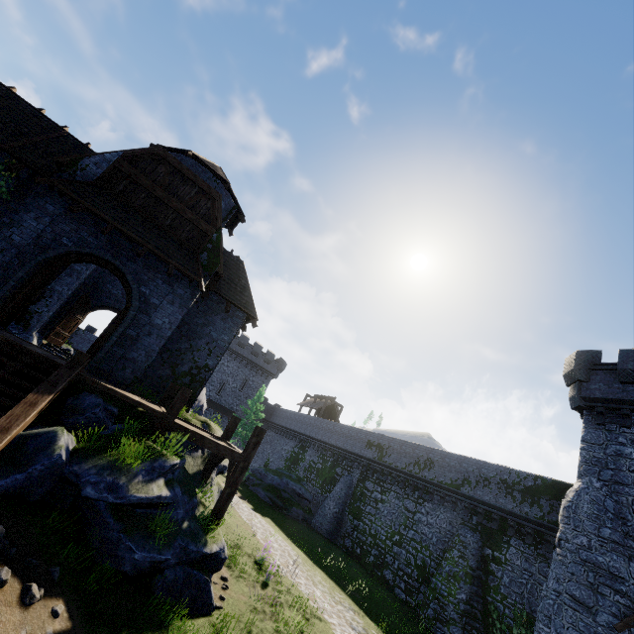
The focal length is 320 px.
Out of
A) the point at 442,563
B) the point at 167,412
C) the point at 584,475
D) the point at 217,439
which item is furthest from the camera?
the point at 442,563

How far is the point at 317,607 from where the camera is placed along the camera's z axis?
12.4 meters

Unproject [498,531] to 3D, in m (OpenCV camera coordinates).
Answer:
(11.36, 13.40, 19.81)

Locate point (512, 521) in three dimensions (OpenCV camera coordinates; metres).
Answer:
(11.86, 12.40, 19.22)

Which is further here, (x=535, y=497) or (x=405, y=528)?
(x=405, y=528)

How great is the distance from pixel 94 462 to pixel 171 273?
274 inches

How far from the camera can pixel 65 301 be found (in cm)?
1980

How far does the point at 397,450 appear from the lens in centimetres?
2878

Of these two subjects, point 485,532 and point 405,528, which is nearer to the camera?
point 485,532

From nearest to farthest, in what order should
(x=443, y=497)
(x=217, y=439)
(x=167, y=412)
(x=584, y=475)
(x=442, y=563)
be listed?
1. (x=167, y=412)
2. (x=217, y=439)
3. (x=584, y=475)
4. (x=442, y=563)
5. (x=443, y=497)

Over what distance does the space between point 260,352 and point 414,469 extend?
30.3 metres

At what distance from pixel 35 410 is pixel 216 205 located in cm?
1041

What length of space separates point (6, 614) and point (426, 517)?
25344mm

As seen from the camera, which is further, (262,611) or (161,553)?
(262,611)

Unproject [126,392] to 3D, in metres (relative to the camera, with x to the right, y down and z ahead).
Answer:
(-6.43, 2.56, 10.70)

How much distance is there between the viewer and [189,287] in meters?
13.2

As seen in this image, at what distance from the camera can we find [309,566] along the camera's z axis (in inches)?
707

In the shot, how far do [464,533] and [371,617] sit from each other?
8.91 meters

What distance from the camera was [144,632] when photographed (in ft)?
22.4

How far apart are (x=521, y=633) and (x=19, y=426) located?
24.0m

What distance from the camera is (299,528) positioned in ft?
87.5

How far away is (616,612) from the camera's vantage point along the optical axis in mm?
12352

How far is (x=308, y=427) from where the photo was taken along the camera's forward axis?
139 ft
